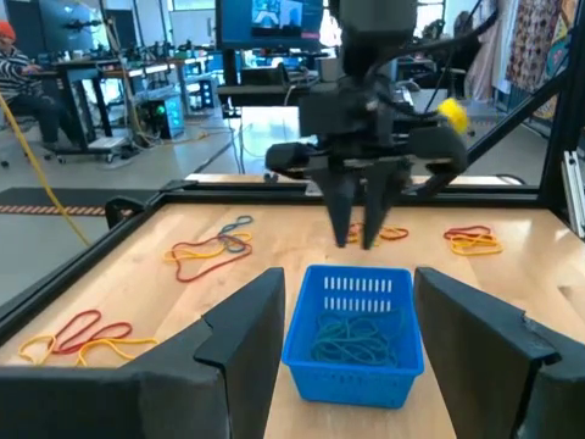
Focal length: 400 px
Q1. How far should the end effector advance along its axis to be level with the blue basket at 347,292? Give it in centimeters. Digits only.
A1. 29.5

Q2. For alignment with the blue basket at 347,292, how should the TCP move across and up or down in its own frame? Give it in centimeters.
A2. 2.7 to the right and 16.8 down

